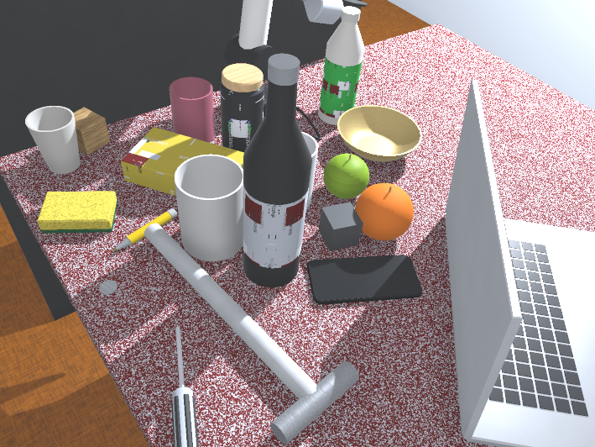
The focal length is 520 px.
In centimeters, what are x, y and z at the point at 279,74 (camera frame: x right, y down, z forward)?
(-1.7, -13.9, 48.5)

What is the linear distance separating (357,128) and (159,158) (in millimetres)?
353

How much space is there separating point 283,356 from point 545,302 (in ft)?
1.189

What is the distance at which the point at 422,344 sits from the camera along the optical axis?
636mm

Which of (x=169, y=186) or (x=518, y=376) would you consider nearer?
(x=518, y=376)

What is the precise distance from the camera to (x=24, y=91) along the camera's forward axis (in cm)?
106.5

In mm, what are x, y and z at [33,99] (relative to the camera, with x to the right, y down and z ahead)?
(-548, -257, 1087)

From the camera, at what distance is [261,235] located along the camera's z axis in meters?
0.612

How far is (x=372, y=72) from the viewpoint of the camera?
1.094 m

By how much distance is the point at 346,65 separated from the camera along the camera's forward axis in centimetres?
86.6

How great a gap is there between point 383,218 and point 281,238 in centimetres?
16.5

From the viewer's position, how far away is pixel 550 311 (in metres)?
0.672

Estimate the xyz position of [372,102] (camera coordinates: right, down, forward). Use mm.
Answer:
(146, -235, 1012)

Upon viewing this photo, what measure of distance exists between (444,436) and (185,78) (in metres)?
0.650

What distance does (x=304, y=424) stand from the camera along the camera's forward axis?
53.5cm

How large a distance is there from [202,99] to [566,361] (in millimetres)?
627

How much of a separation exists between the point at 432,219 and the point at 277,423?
410 mm

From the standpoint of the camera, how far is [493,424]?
0.558m

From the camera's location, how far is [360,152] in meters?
0.845
